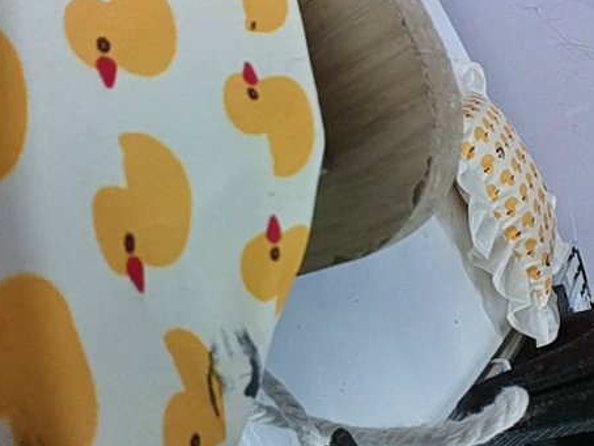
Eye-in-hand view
<question>From the pillow seen at (x=501, y=175), how far is the spot at (x=368, y=305) in inches?</question>
<answer>6.9</answer>
<question>From the spot at (x=577, y=351), how far is the end board seen at (x=377, y=110) in inches?</question>
<answer>3.1</answer>
<question>From the spot at (x=472, y=130), how far is the spot at (x=418, y=402) in inches?</question>
<answer>8.4</answer>
<question>From the spot at (x=475, y=154), how far is the spot at (x=493, y=436) in inches?</question>
<answer>11.2</answer>
<question>distance camera the pillow seen at (x=501, y=175)
Use inches.</question>
<answer>13.6</answer>
<question>what is distance of the end board seen at (x=377, y=110) to the camera
Use inches.</question>
<answer>3.0</answer>
